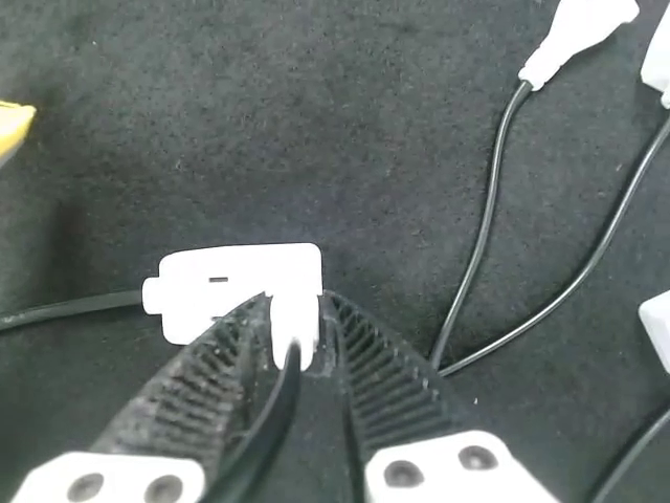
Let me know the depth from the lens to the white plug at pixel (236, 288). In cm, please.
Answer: 13.9 cm.
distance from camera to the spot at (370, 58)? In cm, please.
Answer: 16.2 cm.
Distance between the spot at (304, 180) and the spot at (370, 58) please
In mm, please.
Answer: 47 mm.
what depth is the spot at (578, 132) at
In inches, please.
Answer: 6.5 in.
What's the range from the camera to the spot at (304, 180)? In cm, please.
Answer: 16.2 cm.
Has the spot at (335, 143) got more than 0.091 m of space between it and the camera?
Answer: Yes.
